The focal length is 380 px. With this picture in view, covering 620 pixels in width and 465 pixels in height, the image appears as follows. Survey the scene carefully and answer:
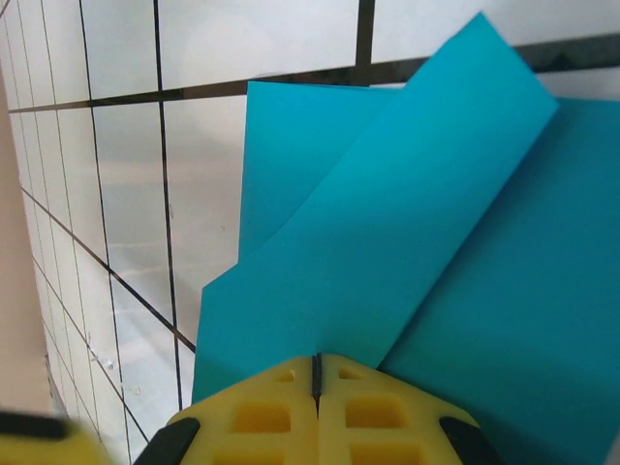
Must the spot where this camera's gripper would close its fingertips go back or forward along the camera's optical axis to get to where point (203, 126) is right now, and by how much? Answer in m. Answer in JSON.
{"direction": "forward", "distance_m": 0.031}

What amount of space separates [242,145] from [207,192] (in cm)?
2.7

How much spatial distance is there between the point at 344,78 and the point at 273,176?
0.03 meters

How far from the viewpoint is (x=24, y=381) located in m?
0.63

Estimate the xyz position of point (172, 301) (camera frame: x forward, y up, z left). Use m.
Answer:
(0.168, -0.029, 0.060)

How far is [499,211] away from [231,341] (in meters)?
0.08

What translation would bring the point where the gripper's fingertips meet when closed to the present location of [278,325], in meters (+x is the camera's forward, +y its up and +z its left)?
(0.005, 0.012, 0.010)

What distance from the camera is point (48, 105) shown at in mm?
305

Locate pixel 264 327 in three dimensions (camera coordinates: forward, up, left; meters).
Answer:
(0.101, -0.024, 0.012)

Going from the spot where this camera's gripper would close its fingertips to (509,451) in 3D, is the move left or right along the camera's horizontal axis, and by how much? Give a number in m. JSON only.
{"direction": "right", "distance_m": 0.032}

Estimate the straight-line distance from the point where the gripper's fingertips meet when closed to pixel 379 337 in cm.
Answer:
2.3

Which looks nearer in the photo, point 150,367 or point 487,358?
point 487,358

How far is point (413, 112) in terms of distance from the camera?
2.53 inches

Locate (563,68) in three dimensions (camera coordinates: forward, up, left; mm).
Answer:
(51, 23, -34)

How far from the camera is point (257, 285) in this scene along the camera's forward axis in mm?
101

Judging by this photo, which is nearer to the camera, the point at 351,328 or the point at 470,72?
the point at 470,72

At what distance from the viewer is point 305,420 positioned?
0.206ft

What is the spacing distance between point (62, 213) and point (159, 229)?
0.23 metres

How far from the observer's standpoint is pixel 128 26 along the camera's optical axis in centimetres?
15.8

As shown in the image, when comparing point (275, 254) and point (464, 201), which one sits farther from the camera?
point (275, 254)

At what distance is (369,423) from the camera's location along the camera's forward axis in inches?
2.84

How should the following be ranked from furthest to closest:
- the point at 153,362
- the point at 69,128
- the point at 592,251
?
the point at 69,128, the point at 153,362, the point at 592,251

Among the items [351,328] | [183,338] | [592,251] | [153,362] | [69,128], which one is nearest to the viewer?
[592,251]

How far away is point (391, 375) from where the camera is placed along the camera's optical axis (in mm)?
79

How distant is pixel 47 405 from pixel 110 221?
0.64 metres

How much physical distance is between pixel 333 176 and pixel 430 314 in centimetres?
3.3

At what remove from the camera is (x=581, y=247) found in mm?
52
